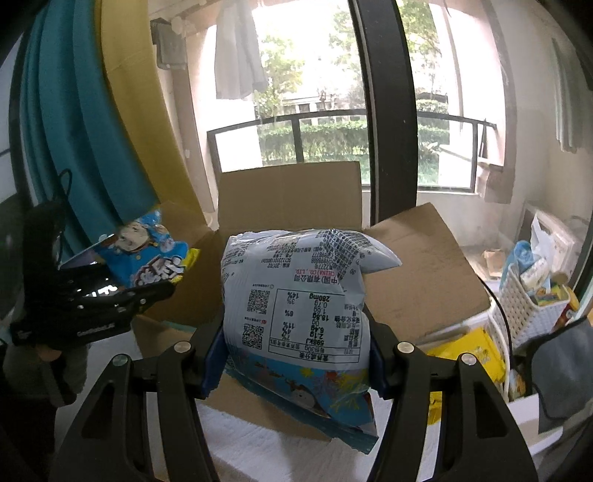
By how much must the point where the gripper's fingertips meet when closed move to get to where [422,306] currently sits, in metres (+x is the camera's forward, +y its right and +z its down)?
(0.028, 0.103, 0.015)

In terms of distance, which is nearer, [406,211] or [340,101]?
[406,211]

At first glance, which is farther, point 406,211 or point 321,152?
point 321,152

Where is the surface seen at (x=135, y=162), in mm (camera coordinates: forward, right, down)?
(315, -279, -141)

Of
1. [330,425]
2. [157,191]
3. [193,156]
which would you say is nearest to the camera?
[330,425]

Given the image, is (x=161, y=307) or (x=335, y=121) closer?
(x=161, y=307)

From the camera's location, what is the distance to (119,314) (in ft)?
0.420

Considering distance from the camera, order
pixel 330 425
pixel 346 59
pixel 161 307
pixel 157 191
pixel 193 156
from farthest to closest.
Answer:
pixel 193 156 > pixel 346 59 > pixel 157 191 > pixel 161 307 > pixel 330 425

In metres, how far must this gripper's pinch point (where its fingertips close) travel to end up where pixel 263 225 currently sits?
0.278

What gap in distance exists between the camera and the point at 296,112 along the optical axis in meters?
1.539

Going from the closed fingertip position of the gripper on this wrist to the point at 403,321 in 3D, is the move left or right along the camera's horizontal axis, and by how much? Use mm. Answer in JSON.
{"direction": "right", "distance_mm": 86}

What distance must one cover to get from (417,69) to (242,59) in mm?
1382

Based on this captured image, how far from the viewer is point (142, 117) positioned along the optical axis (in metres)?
0.271

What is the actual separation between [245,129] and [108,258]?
1.777 m

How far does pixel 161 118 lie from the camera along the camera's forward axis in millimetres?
281

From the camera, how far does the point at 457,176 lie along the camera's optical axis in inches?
60.82

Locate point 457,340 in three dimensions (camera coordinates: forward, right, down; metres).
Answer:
(0.195, 0.190, 0.113)

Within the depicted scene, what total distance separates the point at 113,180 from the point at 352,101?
5.368 feet

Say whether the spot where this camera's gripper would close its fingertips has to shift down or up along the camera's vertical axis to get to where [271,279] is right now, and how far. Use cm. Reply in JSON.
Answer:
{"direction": "up", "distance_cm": 2.2}

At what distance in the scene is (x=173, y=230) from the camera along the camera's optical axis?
1.171 ft

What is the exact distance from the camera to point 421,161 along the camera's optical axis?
5.288 ft

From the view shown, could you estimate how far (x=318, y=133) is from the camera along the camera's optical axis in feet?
5.260

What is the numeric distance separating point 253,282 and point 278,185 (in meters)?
0.307

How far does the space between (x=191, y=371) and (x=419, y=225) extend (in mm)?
275

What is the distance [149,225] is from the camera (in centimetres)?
20.7

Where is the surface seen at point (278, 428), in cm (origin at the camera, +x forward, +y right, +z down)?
(18.3, -1.6, 19.7)

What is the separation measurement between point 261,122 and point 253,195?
1.523 meters
